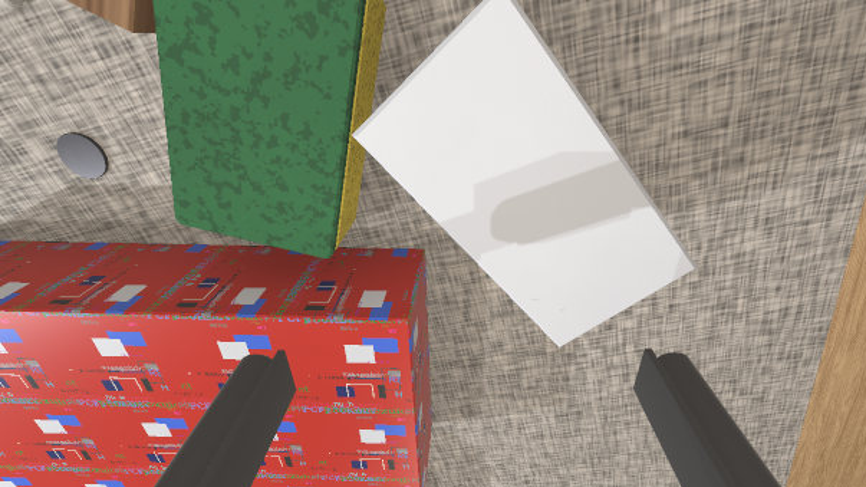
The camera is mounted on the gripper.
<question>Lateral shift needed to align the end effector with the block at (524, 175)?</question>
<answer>Right 1.7 centimeters.</answer>
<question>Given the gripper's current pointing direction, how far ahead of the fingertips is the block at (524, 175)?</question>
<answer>3.6 centimeters.</answer>
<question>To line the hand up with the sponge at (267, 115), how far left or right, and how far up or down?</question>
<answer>Left 6.8 centimeters, up 4.8 centimeters.</answer>
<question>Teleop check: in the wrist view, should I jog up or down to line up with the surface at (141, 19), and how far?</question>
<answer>Up 7.8 centimeters.</answer>
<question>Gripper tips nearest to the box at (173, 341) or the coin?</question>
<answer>The box.</answer>
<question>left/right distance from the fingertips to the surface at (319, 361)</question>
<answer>Left 6.1 centimeters.</answer>
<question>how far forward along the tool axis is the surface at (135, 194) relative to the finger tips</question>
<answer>11.4 centimeters.</answer>
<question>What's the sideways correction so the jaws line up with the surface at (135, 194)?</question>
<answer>Left 16.3 centimeters.</answer>
